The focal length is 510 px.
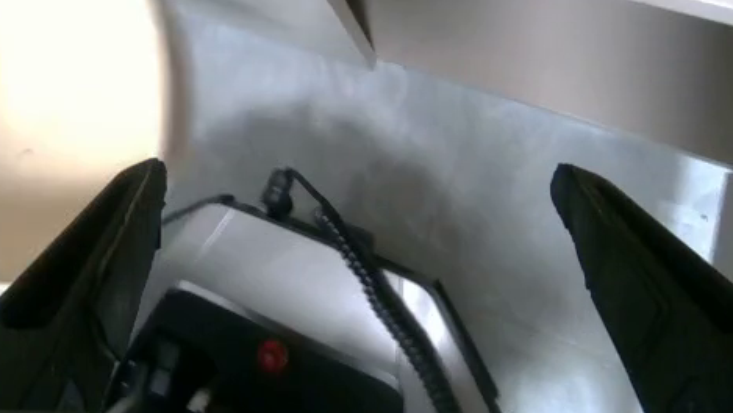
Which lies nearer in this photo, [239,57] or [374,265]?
[374,265]

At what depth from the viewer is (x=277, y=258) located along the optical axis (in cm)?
48.6

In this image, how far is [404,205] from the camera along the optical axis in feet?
2.33

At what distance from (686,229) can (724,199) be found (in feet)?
0.42

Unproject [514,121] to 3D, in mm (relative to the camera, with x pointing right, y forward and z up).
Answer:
(191, 681, 111)

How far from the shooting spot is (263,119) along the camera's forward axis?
29.59 inches

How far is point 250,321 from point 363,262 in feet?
0.44

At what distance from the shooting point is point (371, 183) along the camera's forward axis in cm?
72.0

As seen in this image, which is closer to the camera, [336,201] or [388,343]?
[388,343]

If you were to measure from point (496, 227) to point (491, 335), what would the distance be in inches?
5.49

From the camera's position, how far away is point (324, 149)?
2.406ft

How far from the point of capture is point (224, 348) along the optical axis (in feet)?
1.67

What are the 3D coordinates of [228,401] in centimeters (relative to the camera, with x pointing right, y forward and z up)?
(-14.8, 54.8, -20.9)

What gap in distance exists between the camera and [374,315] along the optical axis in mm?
463

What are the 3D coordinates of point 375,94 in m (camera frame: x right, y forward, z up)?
(0.012, 0.717, 0.156)

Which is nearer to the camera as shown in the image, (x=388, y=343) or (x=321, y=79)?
(x=388, y=343)

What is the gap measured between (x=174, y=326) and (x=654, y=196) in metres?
0.58

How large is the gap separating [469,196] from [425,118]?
12.0cm

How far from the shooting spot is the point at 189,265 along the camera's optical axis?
51.0cm

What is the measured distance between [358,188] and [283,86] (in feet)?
0.62

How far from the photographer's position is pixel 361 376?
0.47 meters
